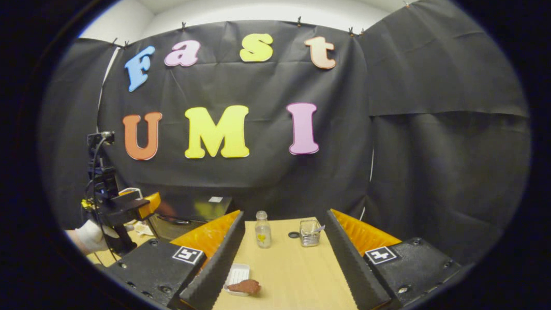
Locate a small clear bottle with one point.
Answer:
[262,229]

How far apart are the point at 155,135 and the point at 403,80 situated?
4.437 feet

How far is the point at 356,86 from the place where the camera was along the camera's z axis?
0.87 metres

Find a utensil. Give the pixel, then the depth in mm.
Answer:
(309, 232), 587 mm

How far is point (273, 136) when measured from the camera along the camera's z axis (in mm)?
854

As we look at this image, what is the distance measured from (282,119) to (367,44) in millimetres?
867

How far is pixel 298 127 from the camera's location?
0.85 meters

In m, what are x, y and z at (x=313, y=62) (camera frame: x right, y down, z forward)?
(0.228, -0.635, 0.846)

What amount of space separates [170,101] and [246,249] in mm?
906

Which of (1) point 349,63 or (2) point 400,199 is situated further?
(1) point 349,63

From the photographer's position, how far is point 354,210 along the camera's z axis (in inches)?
36.80

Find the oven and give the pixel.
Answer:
[199, 210]

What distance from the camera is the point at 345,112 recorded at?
88.9 cm

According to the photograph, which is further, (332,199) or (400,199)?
(332,199)

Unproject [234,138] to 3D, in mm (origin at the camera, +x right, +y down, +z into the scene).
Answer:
(-213, -96, 839)

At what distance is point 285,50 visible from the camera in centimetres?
83.6

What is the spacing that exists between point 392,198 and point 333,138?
0.51 meters

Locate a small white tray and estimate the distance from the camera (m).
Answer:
(237, 271), 0.417 m

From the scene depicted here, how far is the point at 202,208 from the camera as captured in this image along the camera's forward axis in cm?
56.1

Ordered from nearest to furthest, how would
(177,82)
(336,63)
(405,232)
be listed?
(405,232) < (177,82) < (336,63)

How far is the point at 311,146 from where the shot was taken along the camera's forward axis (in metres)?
0.87
